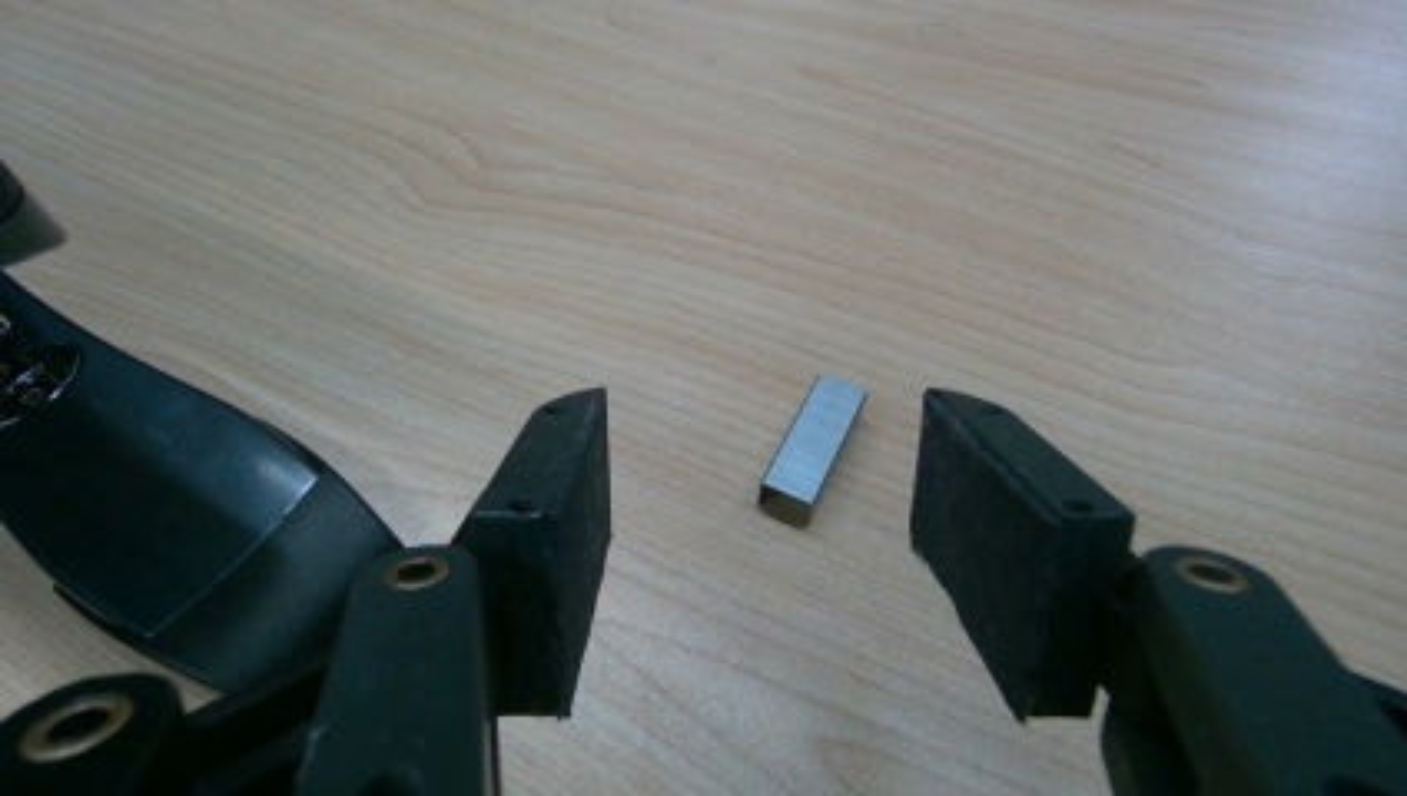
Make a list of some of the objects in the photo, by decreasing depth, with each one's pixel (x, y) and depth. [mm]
1. silver metal block: [791, 489], 158 mm
2. black plastic device: [190, 529], 148 mm

